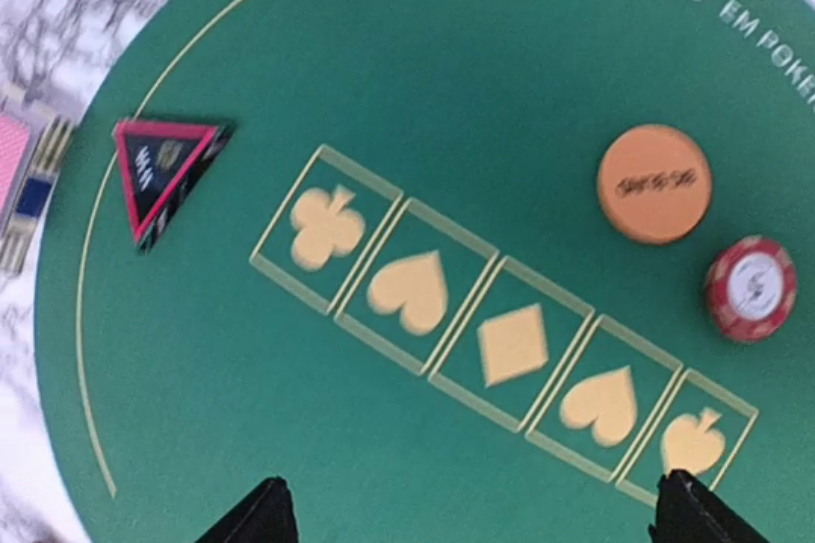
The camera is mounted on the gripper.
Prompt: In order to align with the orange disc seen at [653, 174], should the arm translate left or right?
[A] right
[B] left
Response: [A] right

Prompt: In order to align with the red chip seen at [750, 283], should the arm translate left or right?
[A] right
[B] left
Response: [A] right

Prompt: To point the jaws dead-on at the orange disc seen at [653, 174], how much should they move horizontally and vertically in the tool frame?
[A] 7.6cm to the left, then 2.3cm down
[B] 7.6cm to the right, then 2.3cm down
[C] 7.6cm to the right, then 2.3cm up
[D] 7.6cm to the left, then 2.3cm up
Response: [C] 7.6cm to the right, then 2.3cm up

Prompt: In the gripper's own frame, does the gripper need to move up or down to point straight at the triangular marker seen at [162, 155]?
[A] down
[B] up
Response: [B] up

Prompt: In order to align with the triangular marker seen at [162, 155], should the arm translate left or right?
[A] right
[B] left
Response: [B] left

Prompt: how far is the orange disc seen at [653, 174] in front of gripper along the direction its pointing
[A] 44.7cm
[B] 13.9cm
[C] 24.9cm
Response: [B] 13.9cm

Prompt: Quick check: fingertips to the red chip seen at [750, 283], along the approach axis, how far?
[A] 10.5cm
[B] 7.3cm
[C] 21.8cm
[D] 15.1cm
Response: [A] 10.5cm

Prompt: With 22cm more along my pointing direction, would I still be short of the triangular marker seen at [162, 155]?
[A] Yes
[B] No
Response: [B] No

